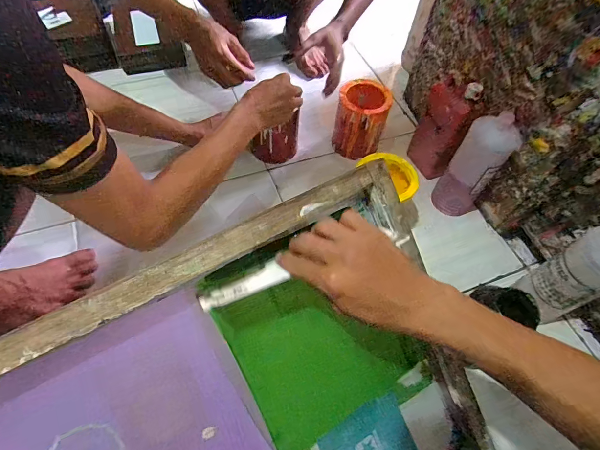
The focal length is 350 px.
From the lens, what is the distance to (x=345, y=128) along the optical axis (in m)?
0.741

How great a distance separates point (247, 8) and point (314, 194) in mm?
701

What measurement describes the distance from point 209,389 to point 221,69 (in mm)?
525

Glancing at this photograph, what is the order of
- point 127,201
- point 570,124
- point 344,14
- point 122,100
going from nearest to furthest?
point 127,201 → point 570,124 → point 122,100 → point 344,14

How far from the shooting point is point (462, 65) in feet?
2.225

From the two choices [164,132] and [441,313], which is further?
[164,132]

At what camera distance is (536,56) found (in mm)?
531

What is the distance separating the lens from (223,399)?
15.72 inches

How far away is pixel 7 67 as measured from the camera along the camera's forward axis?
30.1cm

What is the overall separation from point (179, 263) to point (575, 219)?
621 millimetres

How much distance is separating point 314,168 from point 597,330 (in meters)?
0.586

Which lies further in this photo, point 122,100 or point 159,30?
point 159,30

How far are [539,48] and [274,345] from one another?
0.569 metres

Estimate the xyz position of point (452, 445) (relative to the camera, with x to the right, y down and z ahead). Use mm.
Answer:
(213, 308, 493)

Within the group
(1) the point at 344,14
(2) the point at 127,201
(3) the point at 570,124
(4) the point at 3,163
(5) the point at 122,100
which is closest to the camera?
(4) the point at 3,163

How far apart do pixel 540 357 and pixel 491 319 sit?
46mm

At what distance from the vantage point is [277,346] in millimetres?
424

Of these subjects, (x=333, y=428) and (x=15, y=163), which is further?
(x=333, y=428)

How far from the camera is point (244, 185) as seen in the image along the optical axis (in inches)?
30.35

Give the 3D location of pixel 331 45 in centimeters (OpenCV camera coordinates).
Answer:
(6.2, -35.6, 70.1)

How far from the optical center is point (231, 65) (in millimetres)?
622

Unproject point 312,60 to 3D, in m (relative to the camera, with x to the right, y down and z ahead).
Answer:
(0.033, -0.448, 0.964)

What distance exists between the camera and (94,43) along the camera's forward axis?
3.011ft
